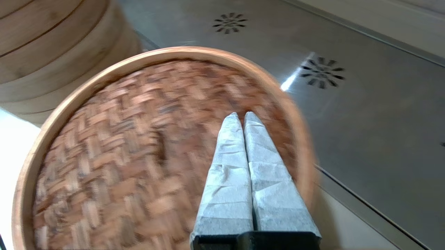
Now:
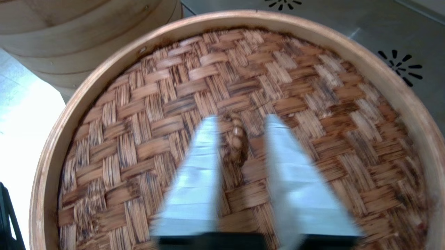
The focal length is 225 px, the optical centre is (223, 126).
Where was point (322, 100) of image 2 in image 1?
[226, 110]
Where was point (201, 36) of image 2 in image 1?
[143, 70]
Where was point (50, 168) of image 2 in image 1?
[26, 186]
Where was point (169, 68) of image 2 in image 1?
[116, 98]
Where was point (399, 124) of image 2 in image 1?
[282, 121]
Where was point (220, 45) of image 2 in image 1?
[155, 76]
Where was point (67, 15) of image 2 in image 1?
[35, 66]
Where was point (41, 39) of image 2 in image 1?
[13, 87]
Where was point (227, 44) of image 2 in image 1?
[161, 74]
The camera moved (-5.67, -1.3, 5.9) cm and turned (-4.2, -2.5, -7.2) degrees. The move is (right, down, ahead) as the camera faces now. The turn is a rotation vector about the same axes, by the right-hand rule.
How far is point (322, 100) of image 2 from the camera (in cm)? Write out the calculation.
In image 1: (226, 110)
Lens distortion: small
Without the rotation = (226, 110) rotated by (4.2, 2.5, 7.2) degrees = (239, 94)
Parallax in x = 239 - 322 = -83 px
Pixels from centre = 239 - 223 = 16 px
Depth = (focal length × move right - pixels from centre × move ahead) / parallax = (225 × (-5.67) - 16 × 5.9) / (-83) = (-1275.75 - 94.4) / (-83) = -1370.15 / (-83) = 16.5 cm
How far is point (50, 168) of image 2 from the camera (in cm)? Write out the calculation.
In image 1: (26, 186)
Lens distortion: small
Without the rotation = (26, 186) rotated by (4.2, 2.5, 7.2) degrees = (40, 144)
Parallax in y = 144 - 168 = -24 px
Pixels from centre = 144 - 126 = 18 px
Depth = (focal length × move down - pixels from centre × move ahead) / parallax = (225 × (-1.3) - 18 × 5.9) / (-24) = (-292.5 - 106.2) / (-24) = -398.7 / (-24) = 16.6 cm
